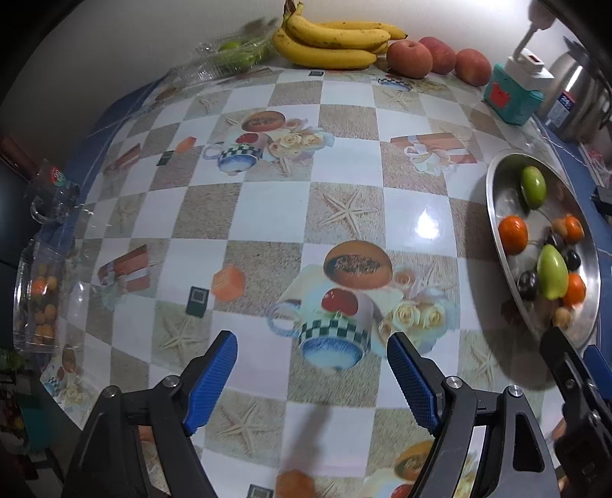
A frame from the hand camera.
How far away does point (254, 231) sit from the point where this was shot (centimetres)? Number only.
19.5

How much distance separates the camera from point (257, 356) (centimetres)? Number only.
16.5

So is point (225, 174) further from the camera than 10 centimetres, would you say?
yes

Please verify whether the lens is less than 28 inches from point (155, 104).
yes

